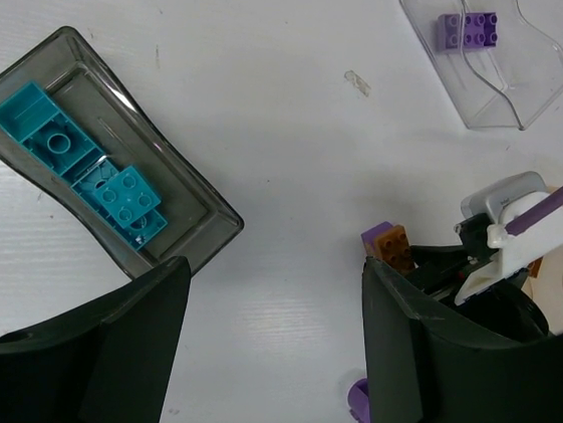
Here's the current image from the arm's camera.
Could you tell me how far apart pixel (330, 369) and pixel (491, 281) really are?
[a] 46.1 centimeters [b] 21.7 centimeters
b
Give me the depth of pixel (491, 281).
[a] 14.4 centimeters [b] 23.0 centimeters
b
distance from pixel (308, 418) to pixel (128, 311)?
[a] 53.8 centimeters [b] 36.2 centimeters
b
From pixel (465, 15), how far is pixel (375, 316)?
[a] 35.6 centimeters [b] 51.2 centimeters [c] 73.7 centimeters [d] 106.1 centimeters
a
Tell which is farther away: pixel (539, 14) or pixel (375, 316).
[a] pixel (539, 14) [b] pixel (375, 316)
a
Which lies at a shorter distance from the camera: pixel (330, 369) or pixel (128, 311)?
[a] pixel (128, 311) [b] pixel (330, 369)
a
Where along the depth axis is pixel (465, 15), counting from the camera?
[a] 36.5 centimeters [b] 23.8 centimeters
a
